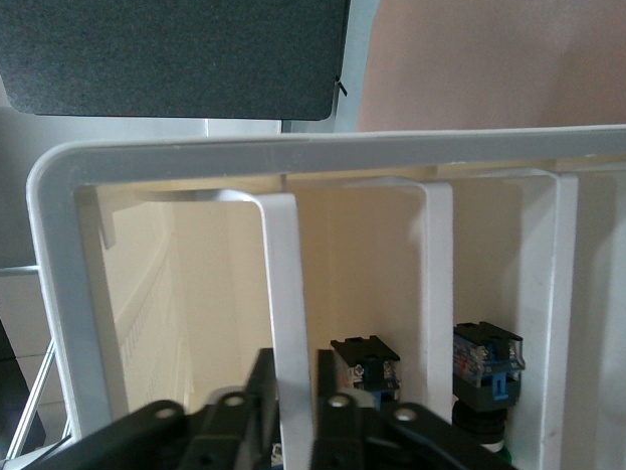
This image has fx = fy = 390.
Query: Can you tell me which is farther away, point (44, 229) or point (490, 409)?
Result: point (490, 409)
Query: Out of point (613, 181) and point (446, 287), which one is the farther away?
Result: point (613, 181)
Query: Point (167, 415) or point (614, 65), which one's closer?
Result: point (167, 415)
